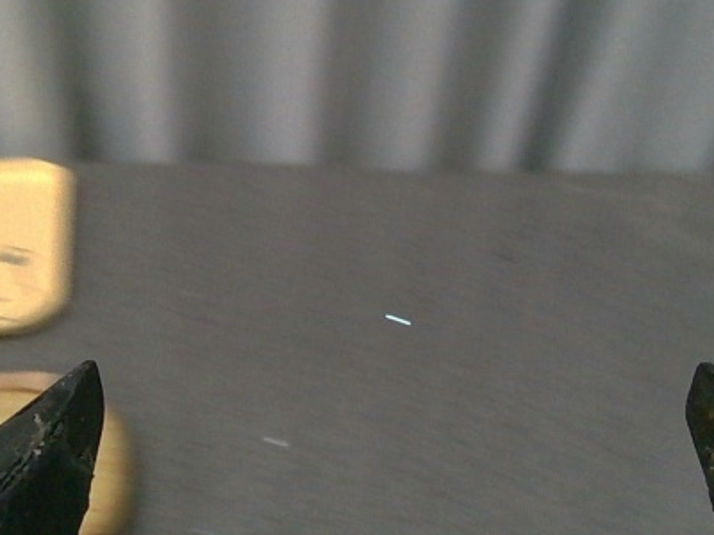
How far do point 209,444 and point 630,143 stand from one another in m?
0.56

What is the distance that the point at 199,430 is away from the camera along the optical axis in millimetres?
423

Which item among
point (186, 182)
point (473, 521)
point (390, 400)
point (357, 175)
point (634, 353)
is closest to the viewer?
point (473, 521)

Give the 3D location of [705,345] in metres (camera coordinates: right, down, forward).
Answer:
(0.264, 0.058, 0.555)

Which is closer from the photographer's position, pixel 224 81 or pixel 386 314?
pixel 386 314

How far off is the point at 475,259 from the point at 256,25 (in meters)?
0.29

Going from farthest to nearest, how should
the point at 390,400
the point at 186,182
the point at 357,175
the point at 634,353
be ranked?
1. the point at 357,175
2. the point at 186,182
3. the point at 634,353
4. the point at 390,400

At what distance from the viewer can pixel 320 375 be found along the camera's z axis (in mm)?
474

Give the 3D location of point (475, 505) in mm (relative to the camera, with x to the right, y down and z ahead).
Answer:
(66, 132, 408)

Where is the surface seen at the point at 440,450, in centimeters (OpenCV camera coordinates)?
(4.9, 10.9, 43.7)

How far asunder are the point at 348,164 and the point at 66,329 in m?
0.36

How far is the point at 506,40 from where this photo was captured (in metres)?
0.68

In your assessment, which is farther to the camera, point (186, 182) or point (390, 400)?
point (186, 182)

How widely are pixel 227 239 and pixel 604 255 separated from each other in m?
0.33

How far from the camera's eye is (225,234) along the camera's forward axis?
597 millimetres

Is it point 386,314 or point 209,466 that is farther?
point 386,314

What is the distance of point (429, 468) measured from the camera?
0.42 metres

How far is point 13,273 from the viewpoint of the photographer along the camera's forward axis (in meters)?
0.51

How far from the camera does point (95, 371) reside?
0.316 feet

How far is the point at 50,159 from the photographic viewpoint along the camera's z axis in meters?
0.65

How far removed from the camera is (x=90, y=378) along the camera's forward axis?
9.6 cm

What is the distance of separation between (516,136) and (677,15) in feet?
0.61

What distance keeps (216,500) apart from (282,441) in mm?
55
